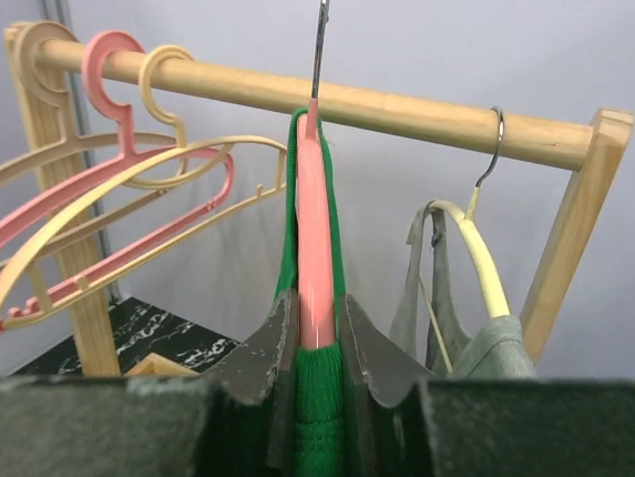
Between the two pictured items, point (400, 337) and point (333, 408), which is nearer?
point (333, 408)

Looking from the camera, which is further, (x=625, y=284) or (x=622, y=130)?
(x=625, y=284)

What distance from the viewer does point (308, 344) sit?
125 mm

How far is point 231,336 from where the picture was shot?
90.3 cm

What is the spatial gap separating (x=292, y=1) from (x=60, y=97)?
0.306m

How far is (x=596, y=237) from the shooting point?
518 mm

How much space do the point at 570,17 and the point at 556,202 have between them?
20.3 cm

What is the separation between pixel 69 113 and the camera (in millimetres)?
462

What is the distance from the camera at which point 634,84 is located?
0.443 m

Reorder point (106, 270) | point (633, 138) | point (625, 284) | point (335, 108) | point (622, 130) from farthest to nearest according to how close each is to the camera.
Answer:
point (625, 284) → point (633, 138) → point (106, 270) → point (335, 108) → point (622, 130)

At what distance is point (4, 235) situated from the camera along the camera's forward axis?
34.3 centimetres

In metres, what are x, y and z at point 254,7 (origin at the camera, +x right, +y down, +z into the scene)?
(-0.086, -0.313, 0.593)

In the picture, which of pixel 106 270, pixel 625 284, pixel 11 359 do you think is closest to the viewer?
pixel 106 270

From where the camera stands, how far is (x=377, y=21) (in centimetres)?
53.3

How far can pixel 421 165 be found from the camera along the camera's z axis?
0.578 m

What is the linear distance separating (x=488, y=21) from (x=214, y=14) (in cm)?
37.3

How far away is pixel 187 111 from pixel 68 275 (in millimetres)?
320

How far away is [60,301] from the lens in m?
0.378

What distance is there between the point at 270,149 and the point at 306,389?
23.43 inches

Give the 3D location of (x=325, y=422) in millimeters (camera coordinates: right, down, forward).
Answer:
(2, 44, 103)

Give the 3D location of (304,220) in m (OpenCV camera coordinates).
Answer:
(-0.005, -0.007, 0.165)

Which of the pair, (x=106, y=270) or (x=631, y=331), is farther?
(x=631, y=331)

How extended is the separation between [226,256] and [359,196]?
303mm
